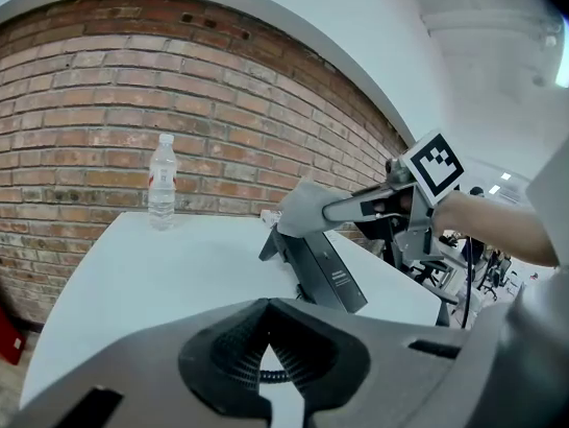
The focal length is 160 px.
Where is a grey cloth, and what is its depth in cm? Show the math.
Location: (301, 218)
Edge pixels: (303, 236), (319, 184)
Apparent size = √((319 - 303)² + (236 - 184)²) = 54 px
Physical size ≈ 9.2 cm
Depth = focal length · physical size / apparent size = 160 · 9.2 / 54 = 27.3 cm
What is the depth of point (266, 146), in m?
0.52
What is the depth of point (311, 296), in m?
0.21
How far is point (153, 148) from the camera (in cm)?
37.3
